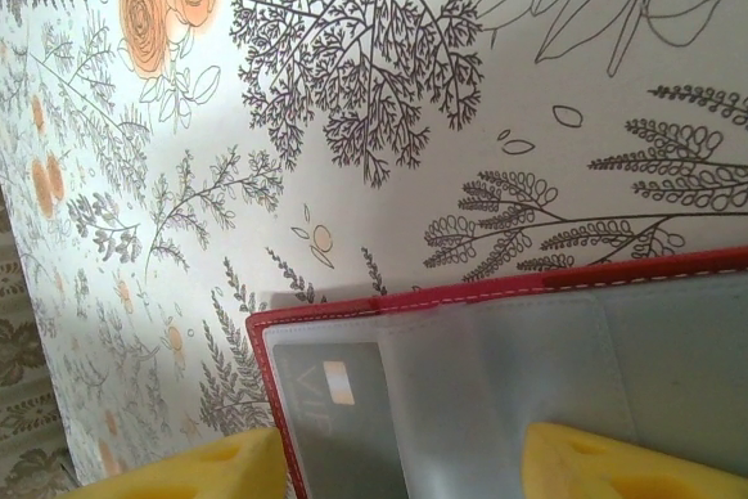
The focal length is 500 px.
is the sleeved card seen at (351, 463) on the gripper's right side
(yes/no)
no
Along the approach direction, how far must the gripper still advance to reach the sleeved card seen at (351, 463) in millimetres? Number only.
24
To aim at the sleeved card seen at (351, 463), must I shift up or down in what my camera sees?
down
